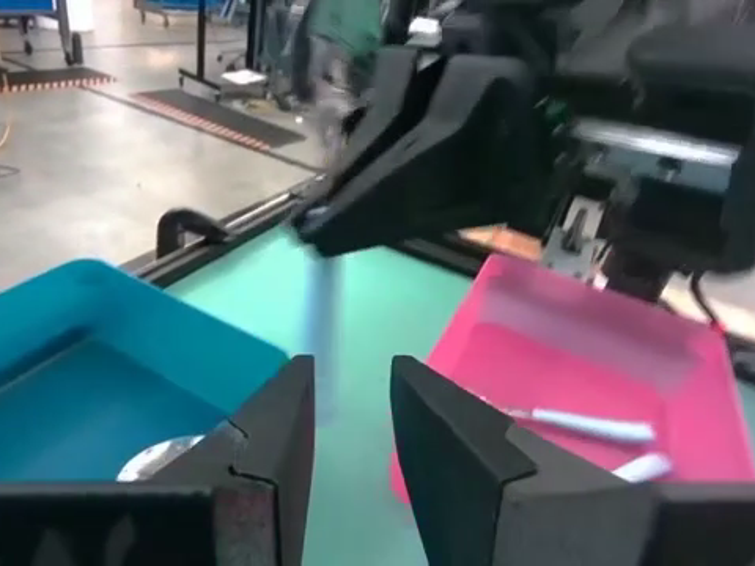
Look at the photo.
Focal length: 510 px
Sideways move to line up with the turquoise bin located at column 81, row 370, please.
left by 17.3 cm
side-to-side offset of the white handle located at column 623, row 431 from fingertips
right by 21.8 cm
What's the range from the camera to the turquoise bin?
36.2 cm
Camera distance of the white handle located at column 623, row 431?
36.6 cm
